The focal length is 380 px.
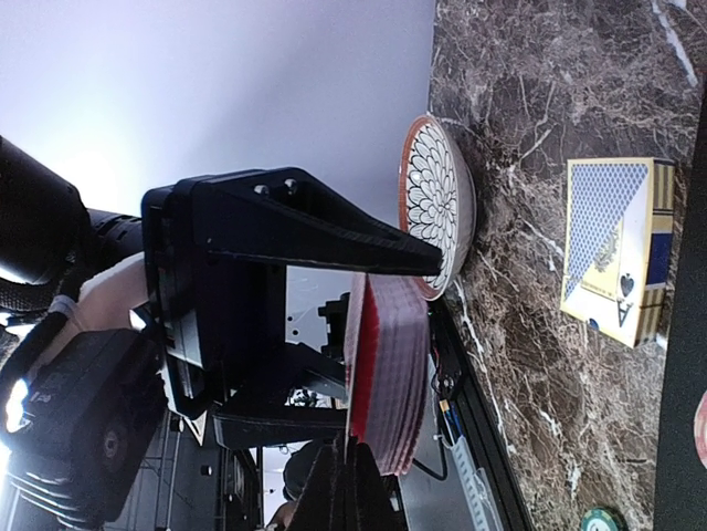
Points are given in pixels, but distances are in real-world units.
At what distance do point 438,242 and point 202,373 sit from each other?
35.1 centimetres

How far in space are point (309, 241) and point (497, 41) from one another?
0.281 metres

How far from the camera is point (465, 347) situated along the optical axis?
0.400 metres

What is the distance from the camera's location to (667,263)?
13.5 centimetres

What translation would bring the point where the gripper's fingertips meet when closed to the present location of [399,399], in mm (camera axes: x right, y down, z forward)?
(15, -15, 5)

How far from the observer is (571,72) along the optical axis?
0.189 m

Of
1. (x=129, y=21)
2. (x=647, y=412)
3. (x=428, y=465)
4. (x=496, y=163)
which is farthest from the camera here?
(x=428, y=465)

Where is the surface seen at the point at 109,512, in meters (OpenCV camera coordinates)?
(-0.060, 0.063, 0.070)

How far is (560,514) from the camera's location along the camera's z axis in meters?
0.207

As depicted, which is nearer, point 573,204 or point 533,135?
point 573,204

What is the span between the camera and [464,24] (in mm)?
319

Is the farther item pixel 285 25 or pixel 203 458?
pixel 203 458

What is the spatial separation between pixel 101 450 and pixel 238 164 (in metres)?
0.511

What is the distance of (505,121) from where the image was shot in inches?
11.08

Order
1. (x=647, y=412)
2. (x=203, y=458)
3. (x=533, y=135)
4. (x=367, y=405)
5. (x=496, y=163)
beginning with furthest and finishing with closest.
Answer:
(x=203, y=458)
(x=496, y=163)
(x=533, y=135)
(x=647, y=412)
(x=367, y=405)

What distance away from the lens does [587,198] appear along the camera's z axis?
17.3 centimetres

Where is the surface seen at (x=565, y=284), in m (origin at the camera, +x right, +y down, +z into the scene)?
(0.132, 0.011, 0.198)

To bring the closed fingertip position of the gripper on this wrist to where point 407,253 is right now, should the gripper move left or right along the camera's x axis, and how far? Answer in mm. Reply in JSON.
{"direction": "right", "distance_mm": 19}

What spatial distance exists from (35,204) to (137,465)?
111mm

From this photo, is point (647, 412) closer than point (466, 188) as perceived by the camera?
Yes

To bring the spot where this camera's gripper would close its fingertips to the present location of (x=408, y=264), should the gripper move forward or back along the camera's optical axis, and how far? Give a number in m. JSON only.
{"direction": "forward", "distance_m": 0.021}

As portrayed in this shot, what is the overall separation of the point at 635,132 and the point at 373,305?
17.2 cm

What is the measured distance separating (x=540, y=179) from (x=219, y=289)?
0.756 ft

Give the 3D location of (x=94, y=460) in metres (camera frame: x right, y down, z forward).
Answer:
(-0.058, 0.046, 0.067)

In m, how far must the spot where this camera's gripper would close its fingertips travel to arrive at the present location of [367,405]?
0.016

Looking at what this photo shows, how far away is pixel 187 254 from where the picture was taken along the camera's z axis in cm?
11.7

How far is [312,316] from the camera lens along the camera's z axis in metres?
0.442
